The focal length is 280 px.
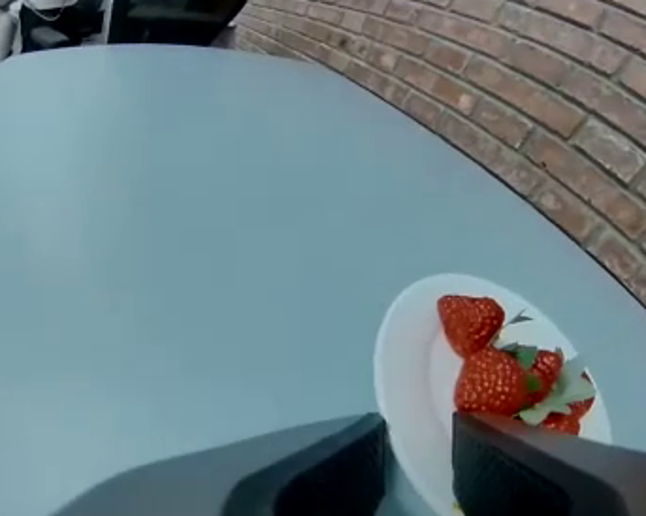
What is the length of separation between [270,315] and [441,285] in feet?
0.277

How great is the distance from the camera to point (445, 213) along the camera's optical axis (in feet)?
0.827

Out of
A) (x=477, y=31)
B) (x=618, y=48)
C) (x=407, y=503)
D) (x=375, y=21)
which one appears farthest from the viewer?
(x=375, y=21)

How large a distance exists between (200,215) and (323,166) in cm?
12.4

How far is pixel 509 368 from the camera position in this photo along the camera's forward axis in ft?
0.304

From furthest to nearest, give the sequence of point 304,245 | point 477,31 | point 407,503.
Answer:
1. point 477,31
2. point 304,245
3. point 407,503

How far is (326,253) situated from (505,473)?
0.462 ft

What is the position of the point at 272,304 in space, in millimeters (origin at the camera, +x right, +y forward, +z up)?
(-24, 138, -21)

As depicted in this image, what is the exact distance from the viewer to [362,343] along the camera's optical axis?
128 mm

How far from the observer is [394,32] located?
0.545 meters

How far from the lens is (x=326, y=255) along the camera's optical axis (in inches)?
6.74

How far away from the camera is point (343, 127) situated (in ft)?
1.206

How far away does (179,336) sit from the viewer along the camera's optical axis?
0.117 metres

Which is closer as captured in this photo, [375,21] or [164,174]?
[164,174]

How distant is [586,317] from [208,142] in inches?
14.68

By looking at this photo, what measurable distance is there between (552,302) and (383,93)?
594 mm

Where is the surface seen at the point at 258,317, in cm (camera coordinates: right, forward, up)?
(-2.9, 13.1, -2.6)

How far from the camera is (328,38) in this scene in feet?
2.420

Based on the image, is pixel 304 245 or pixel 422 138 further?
pixel 422 138

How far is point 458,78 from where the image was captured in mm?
440

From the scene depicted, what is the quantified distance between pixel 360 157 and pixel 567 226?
0.329 meters

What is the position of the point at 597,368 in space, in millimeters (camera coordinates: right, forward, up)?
(196, 134, -82)
